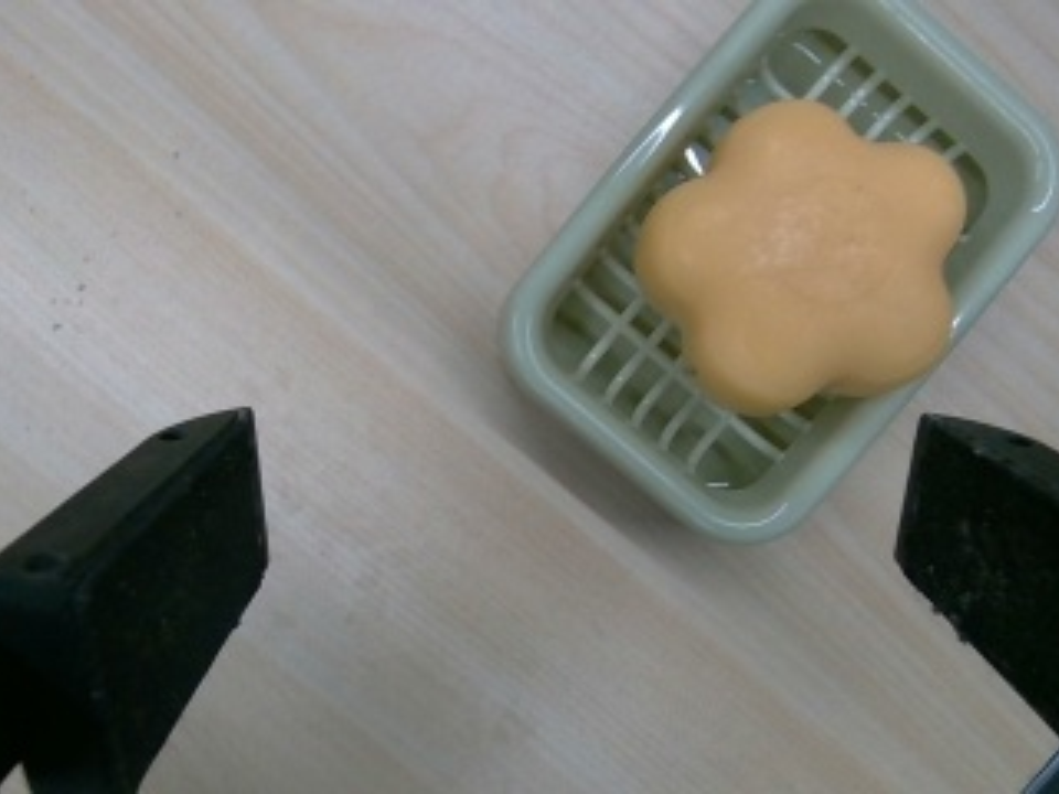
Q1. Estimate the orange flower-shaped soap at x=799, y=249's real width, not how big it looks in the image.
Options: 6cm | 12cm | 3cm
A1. 6cm

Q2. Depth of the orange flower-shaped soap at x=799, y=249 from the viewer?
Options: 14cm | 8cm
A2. 14cm

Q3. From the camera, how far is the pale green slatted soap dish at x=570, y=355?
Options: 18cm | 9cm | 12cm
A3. 18cm

